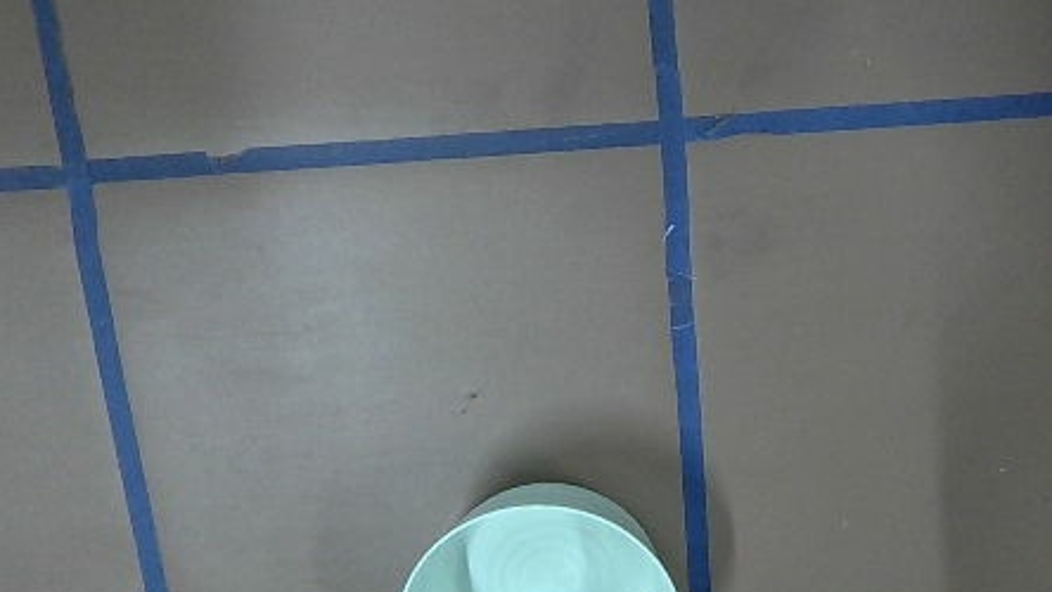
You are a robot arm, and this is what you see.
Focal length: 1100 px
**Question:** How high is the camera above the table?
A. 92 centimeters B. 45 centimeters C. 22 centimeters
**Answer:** B

